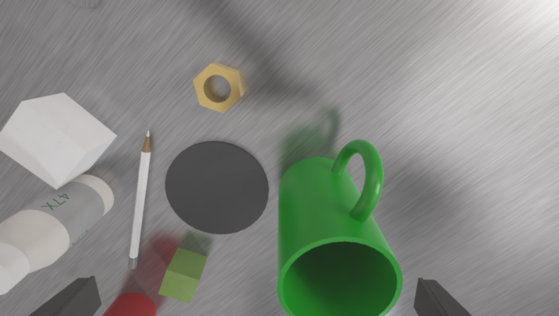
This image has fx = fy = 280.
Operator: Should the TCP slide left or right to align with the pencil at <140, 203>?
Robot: The answer is left.
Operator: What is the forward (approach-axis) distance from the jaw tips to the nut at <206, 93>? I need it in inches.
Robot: Close to 5.7 inches.
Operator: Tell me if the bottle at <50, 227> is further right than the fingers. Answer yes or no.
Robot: No
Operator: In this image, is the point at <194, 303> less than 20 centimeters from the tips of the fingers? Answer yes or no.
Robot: No
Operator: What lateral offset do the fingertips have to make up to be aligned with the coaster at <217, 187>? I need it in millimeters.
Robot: Should be 51 millimeters to the left.
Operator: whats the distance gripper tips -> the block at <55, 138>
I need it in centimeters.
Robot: About 19.3 centimeters from the block at <55, 138>.
